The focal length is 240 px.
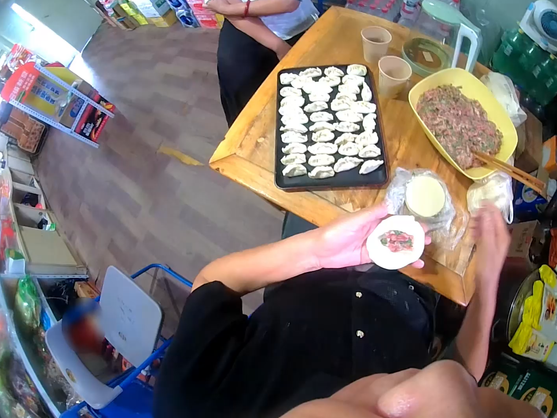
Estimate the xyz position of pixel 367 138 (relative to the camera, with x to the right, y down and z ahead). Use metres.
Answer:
(0.181, -0.147, 0.458)

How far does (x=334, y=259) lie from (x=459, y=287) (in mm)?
323

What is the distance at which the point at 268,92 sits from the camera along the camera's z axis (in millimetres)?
547

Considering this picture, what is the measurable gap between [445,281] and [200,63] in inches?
77.37

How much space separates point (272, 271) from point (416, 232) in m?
0.215

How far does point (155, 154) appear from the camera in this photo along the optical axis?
1.412 metres

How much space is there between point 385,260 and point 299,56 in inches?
22.03

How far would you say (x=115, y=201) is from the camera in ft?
4.647

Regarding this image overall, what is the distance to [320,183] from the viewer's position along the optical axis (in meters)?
0.483

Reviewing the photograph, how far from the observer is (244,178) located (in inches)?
20.84

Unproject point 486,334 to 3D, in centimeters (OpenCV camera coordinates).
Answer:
(34.2, 20.8, 24.7)

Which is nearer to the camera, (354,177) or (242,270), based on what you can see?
(242,270)

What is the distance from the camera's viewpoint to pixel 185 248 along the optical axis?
48.51 inches

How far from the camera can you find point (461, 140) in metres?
0.352

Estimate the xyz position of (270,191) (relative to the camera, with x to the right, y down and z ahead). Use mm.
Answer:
(-17, -36, 509)

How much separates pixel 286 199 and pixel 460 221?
37.6 centimetres

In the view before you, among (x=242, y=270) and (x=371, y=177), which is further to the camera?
(x=371, y=177)

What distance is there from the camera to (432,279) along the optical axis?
39.8 cm

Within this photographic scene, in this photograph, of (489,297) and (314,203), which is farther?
(314,203)

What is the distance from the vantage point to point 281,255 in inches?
13.56

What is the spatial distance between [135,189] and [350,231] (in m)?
1.516
